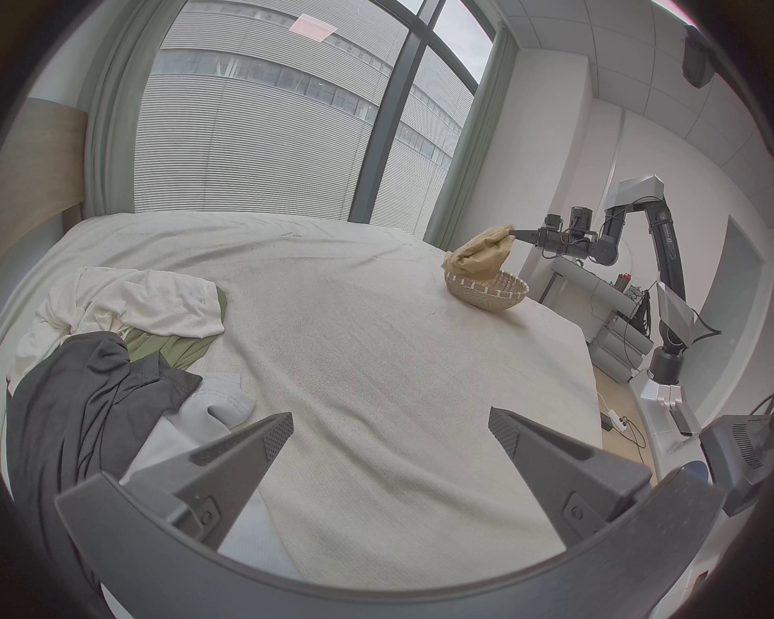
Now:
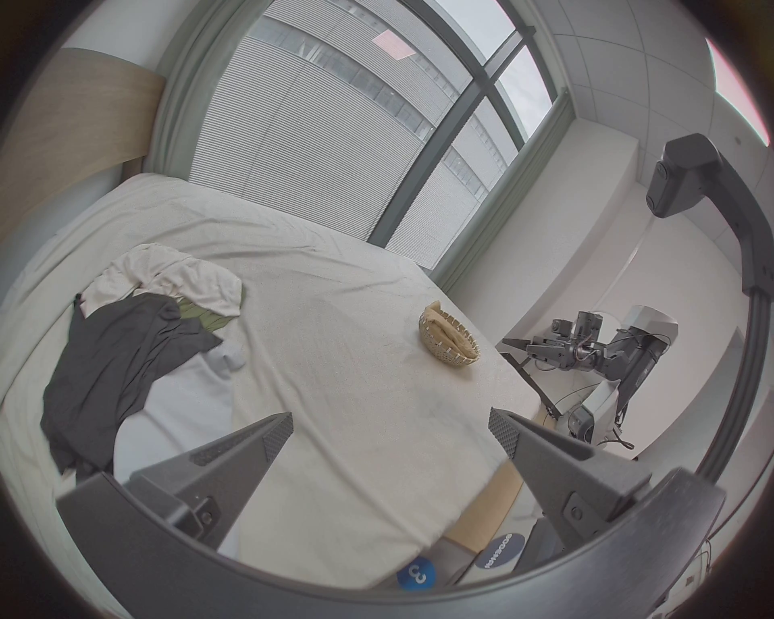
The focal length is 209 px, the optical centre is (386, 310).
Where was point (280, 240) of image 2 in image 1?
[254, 235]
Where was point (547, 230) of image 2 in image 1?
[526, 163]
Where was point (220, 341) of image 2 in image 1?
[198, 381]
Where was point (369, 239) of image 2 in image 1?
[350, 221]
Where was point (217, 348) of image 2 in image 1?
[193, 398]
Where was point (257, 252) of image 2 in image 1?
[229, 250]
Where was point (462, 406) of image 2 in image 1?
[540, 357]
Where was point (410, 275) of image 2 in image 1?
[408, 242]
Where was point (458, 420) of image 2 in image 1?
[547, 374]
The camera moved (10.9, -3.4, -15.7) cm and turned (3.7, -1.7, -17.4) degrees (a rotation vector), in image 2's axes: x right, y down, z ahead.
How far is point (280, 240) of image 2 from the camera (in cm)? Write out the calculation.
Match in image 1: (254, 235)
Lens distortion: too large to triangulate
Depth ~ 76.1 cm
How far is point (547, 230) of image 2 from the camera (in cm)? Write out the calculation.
Match in image 1: (526, 163)
Lens distortion: too large to triangulate
Depth ~ 161.2 cm
